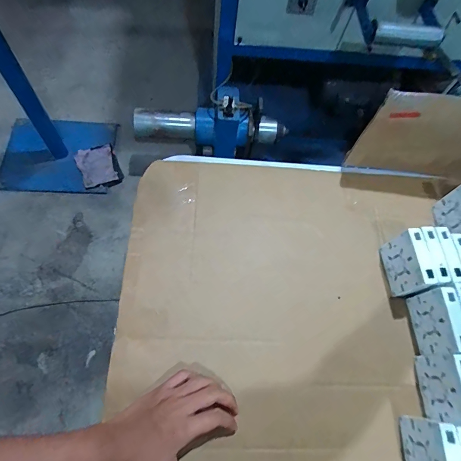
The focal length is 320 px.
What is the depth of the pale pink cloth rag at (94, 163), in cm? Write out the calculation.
Edge pixels: (89, 148), (99, 186)
Actual size ≈ 17.0 cm
Apparent size = √((99 − 89)² + (186 − 148)²) = 39 px
Distance = focal length × actual size / apparent size = 320 × 17.0 / 39 = 139.5 cm
